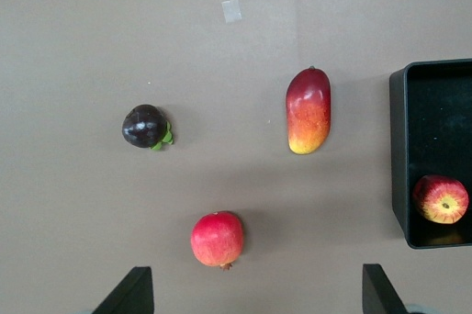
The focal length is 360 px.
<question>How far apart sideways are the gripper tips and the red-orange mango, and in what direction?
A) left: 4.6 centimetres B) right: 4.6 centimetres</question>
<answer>B) right: 4.6 centimetres</answer>
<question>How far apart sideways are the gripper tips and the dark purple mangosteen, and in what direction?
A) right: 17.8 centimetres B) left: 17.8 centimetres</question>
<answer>B) left: 17.8 centimetres</answer>
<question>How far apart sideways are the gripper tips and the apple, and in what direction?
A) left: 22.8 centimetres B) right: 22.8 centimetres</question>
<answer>B) right: 22.8 centimetres</answer>
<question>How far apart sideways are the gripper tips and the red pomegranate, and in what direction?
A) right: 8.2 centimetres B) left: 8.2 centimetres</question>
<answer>B) left: 8.2 centimetres</answer>
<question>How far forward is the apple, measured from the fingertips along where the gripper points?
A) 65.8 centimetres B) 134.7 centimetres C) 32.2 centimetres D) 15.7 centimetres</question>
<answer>C) 32.2 centimetres</answer>
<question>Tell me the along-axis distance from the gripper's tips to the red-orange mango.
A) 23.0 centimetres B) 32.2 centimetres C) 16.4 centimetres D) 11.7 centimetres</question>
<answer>B) 32.2 centimetres</answer>
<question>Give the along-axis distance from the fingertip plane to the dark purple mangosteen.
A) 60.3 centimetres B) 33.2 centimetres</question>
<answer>B) 33.2 centimetres</answer>
